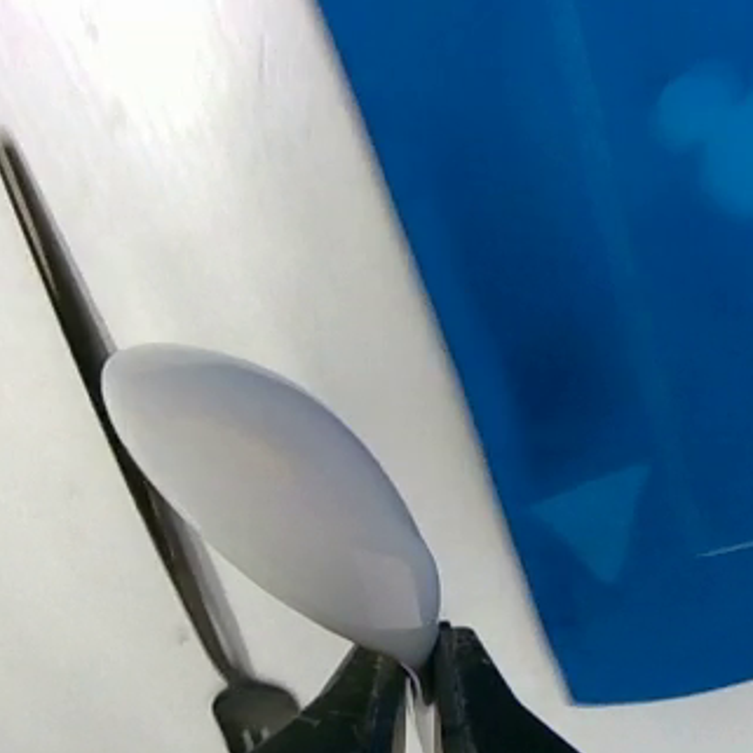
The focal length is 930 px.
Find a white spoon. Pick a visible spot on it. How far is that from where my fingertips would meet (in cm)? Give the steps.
Where the fingertips would meet: pixel (418, 644), depth ≈ 14.9 cm
White spoon: pixel (242, 449), depth ≈ 12.9 cm
Forward = object depth − fingertip depth = 12.9 − 14.9 = -2.0 cm
Right of the fingertips ≈ -2.4 cm
Down from the fingertips ≈ -3.0 cm
Total distance = √(forward² + right² + down²) = √((-2.0)² + (-2.4)² + (-3.0)²) = 4.3 cm
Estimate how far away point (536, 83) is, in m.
0.181
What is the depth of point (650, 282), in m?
0.202
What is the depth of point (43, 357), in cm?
22.0
